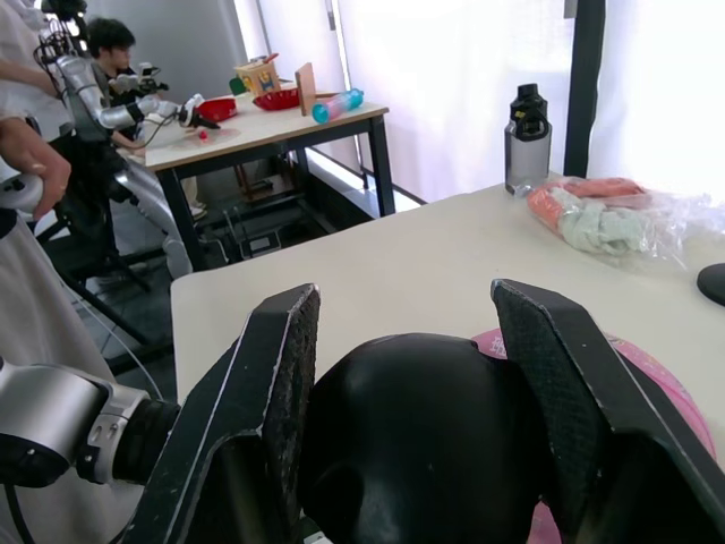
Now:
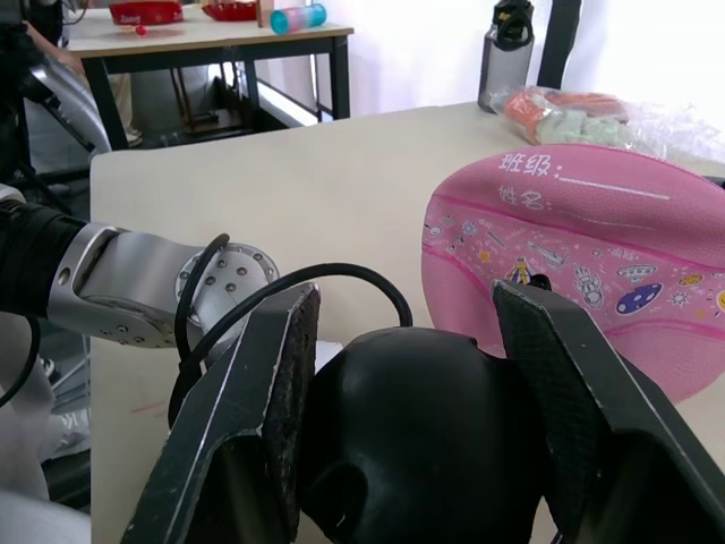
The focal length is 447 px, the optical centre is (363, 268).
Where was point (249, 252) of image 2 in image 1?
hidden
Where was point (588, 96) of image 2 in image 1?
[608, 183]
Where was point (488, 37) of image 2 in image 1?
[508, 132]
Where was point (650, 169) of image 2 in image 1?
hidden
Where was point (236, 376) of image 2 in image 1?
on the gripper
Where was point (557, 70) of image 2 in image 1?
[583, 147]
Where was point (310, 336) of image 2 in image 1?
on the gripper
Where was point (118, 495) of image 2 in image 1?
out of view
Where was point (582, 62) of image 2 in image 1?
[605, 135]
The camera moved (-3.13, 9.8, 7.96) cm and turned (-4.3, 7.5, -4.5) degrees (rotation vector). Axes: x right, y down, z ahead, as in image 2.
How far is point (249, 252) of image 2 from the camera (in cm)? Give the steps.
Same point in image 1: hidden, so can't triangulate
Estimated depth ≈ 26.2 cm
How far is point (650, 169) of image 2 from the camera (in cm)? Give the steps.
Same point in image 1: hidden, so can't triangulate
Estimated depth ≈ 23.1 cm
